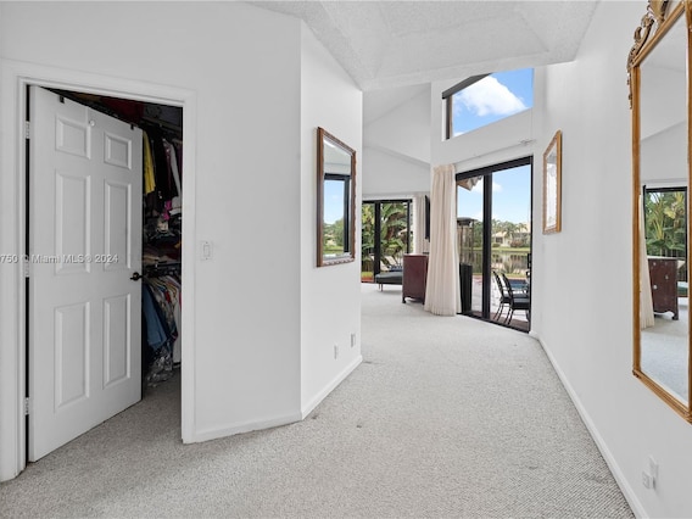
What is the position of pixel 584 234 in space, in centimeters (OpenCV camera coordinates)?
(152, -16, 257)

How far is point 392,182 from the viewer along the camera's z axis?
9375 millimetres

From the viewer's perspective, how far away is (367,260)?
10032 millimetres

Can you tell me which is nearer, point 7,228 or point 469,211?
point 7,228

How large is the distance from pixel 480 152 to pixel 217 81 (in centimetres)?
402

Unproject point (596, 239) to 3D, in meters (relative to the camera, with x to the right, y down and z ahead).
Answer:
(1.42, -0.11, 2.29)

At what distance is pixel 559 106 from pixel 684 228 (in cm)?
267

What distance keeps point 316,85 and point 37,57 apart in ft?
4.94

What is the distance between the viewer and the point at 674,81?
1.33 meters

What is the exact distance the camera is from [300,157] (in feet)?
8.28

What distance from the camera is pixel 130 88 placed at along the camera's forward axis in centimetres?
212

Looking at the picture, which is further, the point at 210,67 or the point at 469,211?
the point at 469,211

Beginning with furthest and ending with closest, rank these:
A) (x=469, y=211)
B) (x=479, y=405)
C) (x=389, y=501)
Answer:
(x=469, y=211) → (x=479, y=405) → (x=389, y=501)

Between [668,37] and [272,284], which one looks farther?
[272,284]

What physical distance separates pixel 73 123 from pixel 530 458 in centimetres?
301

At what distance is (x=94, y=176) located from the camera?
2.39 meters

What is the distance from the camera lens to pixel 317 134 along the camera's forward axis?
2.77m

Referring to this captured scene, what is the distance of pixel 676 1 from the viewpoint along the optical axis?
131cm

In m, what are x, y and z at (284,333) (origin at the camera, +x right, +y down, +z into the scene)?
(-0.37, 0.45, 2.50)

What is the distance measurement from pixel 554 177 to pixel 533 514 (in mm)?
2727

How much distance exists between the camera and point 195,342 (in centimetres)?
228

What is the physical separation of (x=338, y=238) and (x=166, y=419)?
1.70 meters

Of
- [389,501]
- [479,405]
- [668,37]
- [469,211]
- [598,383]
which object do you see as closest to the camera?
[668,37]
